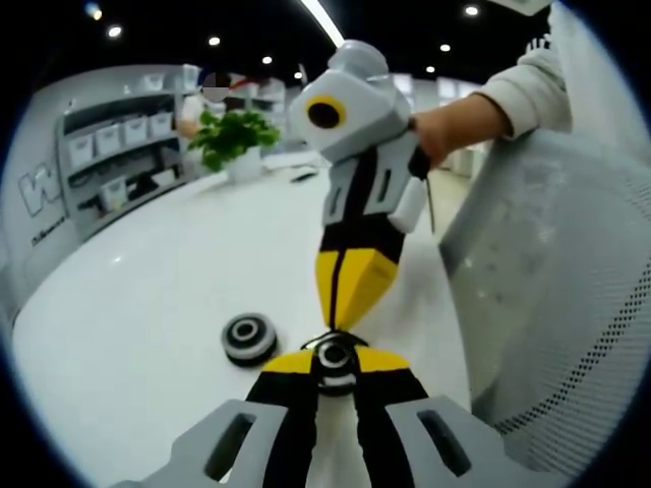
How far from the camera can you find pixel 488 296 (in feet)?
0.569

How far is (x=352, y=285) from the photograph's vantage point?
0.368 feet

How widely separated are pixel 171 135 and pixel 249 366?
8.189 ft

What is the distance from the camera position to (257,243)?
0.297 m

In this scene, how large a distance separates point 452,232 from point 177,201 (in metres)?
0.855

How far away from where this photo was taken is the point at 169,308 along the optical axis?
0.182 meters

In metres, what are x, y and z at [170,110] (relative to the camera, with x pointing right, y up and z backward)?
(-1.939, 1.696, -1.660)

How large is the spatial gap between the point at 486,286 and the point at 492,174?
0.134m

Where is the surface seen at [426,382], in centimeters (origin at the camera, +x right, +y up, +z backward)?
(6.3, -8.7, -11.2)

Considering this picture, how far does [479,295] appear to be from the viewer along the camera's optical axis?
0.185 m

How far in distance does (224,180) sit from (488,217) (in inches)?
38.83

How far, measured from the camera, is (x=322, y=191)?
0.504 metres

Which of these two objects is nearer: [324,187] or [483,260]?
[483,260]

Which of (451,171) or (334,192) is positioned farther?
(451,171)

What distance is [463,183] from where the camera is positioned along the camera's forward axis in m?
3.443

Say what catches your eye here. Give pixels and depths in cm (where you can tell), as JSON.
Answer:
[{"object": "mesh chair", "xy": [548, 285]}, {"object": "small metal wheel", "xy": [336, 353], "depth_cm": 12.6}]

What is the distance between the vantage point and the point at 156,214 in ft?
1.839

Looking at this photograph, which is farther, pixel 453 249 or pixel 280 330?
pixel 453 249
